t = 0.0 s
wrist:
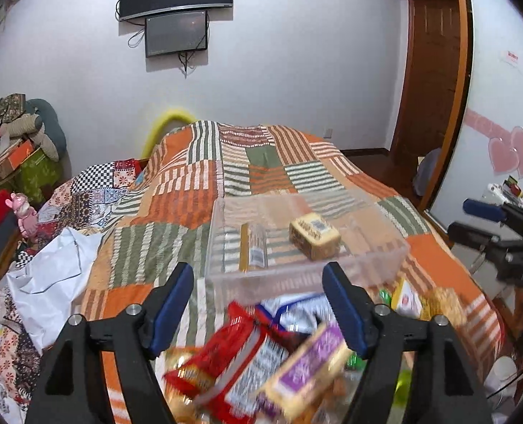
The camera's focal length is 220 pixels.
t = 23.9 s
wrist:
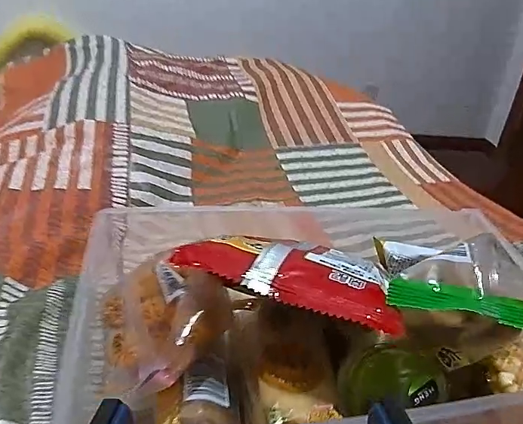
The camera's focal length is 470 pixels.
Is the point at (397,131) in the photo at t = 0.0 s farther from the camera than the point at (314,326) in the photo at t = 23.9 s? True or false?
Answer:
True
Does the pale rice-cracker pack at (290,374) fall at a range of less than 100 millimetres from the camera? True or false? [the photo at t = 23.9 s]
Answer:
False
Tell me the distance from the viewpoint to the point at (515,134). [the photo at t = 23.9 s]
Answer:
~2067 millimetres
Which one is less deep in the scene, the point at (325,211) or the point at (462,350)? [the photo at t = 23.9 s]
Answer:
The point at (462,350)
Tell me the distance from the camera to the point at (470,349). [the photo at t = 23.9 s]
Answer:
~184 millimetres
